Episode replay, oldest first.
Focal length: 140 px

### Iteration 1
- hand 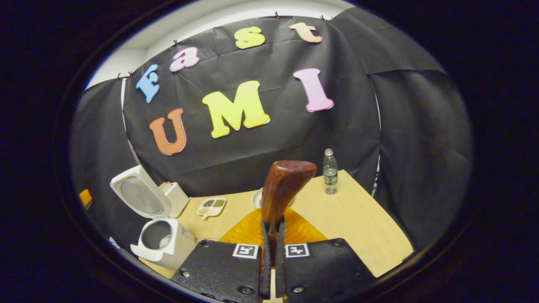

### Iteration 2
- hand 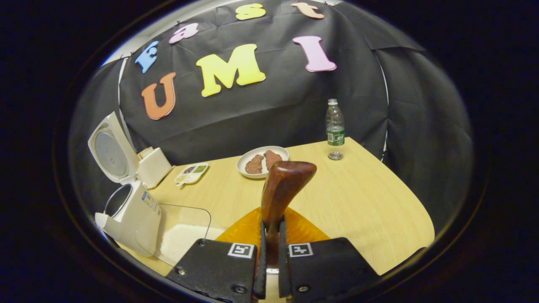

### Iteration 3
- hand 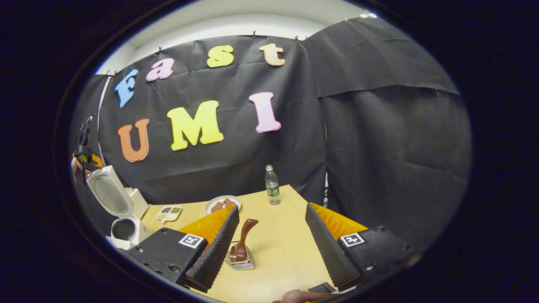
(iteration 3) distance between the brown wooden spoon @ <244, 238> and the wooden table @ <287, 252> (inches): 6.5
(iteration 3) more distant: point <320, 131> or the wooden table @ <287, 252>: point <320, 131>
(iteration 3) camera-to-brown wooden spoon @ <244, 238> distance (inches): 11.5
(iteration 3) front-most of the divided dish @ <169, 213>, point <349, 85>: divided dish @ <169, 213>
